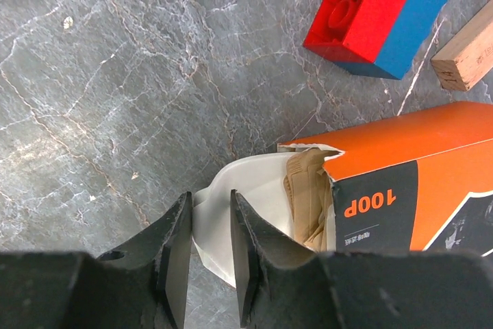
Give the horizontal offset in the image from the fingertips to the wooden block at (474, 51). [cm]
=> 14.6 centimetres to the right, roughly.
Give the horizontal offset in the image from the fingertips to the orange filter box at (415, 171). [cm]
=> 8.9 centimetres to the right, roughly.
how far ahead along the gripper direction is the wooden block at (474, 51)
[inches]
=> Around 2.8 inches forward.
